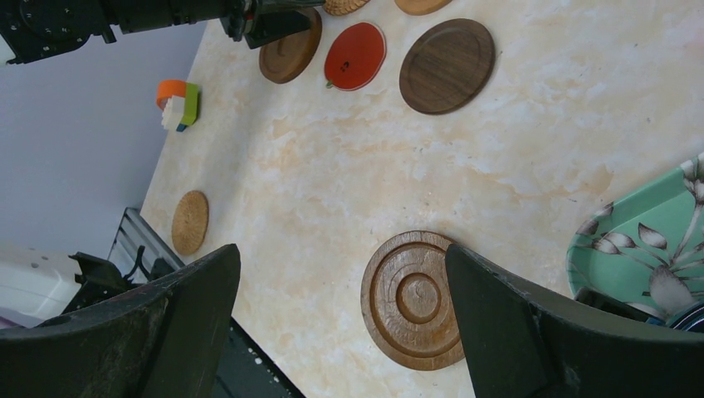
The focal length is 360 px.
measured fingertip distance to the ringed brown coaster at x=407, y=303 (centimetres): 17.1
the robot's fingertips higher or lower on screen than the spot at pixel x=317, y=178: lower
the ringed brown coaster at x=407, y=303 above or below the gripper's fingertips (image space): below
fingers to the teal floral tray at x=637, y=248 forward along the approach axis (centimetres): 3.5
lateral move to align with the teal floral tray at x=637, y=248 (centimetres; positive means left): -17.6
